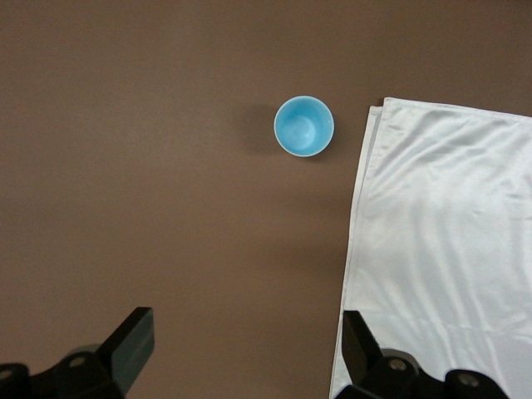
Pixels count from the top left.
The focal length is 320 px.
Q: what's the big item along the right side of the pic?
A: It's a folded white cloth.
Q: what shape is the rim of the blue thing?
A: round, a circle
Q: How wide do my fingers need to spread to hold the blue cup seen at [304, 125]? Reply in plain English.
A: Around 3.3 inches, I'd say.
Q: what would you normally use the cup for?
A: It's normally used for holding a drink.
